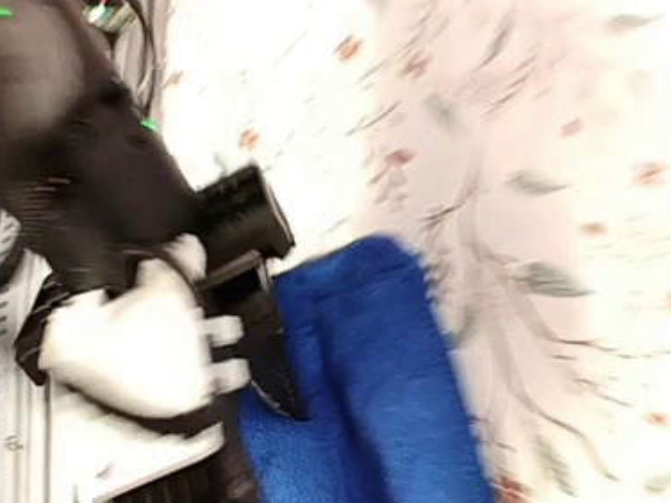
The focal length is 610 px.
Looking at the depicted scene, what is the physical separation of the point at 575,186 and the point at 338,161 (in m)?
0.12

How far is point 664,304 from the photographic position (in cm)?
22.3

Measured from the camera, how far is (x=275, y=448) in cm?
23.4

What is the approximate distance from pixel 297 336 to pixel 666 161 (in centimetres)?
18.4

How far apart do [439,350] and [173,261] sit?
124mm

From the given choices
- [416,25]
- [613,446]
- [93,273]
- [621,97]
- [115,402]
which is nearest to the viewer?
[115,402]

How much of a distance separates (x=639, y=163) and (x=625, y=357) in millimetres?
85

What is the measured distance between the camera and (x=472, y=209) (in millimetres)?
273

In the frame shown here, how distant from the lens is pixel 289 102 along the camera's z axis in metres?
0.34

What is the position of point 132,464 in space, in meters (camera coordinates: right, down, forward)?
(-0.046, 0.049, 0.129)

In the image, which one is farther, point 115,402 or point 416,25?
point 416,25

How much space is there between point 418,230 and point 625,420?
0.12 meters

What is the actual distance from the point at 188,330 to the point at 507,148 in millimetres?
182

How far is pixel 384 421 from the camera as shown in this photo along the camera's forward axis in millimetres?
244

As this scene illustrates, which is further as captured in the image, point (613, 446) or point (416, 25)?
point (416, 25)

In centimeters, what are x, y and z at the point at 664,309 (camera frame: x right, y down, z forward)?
(13.4, 2.1, 22.2)

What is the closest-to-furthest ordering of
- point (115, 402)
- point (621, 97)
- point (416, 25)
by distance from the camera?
1. point (115, 402)
2. point (621, 97)
3. point (416, 25)

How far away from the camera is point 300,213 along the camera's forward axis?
0.31 m

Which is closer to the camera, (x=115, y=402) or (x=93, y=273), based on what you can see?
(x=115, y=402)

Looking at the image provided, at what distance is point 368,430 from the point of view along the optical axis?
244 millimetres

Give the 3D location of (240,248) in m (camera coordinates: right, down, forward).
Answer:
(-0.029, -0.001, 0.185)

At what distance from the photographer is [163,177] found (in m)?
0.18

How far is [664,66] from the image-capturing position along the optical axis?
0.826 feet
